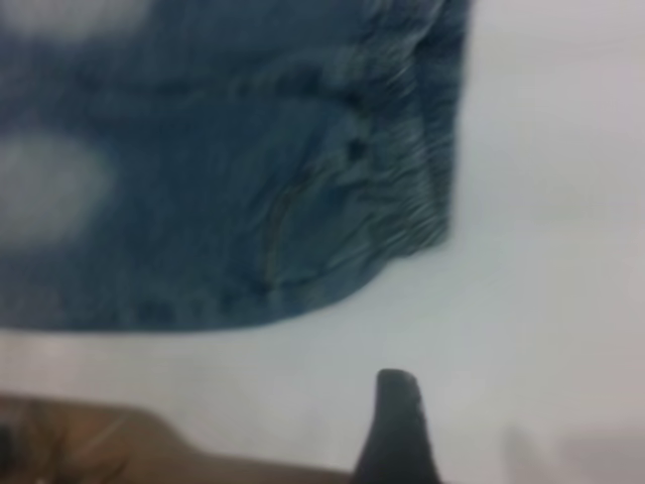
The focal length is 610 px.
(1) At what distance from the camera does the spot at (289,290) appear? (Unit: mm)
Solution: 421 millimetres.
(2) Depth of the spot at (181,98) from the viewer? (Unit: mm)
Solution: 481 millimetres.
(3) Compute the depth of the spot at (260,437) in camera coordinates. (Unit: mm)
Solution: 408 millimetres.
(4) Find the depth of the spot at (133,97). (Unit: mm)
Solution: 492 millimetres.
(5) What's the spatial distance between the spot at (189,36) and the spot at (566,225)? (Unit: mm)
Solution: 321 millimetres.
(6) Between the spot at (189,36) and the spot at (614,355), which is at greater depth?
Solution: The spot at (189,36).
